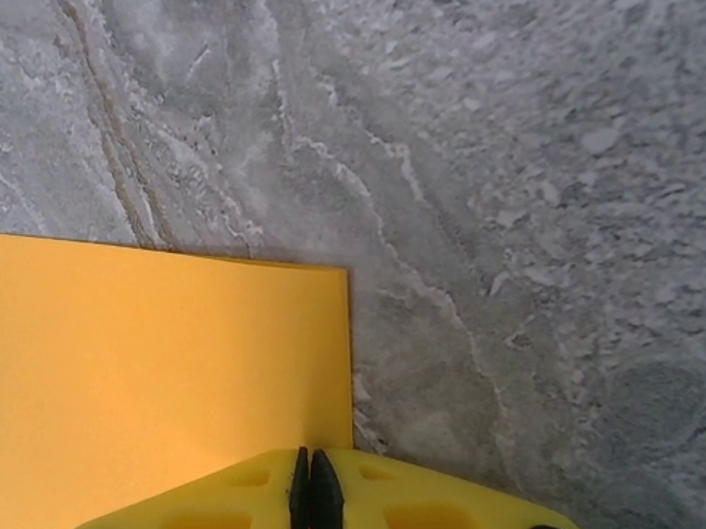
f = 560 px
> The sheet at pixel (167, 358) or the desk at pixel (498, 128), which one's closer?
The desk.
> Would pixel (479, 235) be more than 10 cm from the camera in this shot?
No.
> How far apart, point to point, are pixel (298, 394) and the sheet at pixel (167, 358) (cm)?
2.8 cm.
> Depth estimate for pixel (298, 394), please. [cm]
9.1 cm.
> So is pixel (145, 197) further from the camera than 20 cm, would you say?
No.
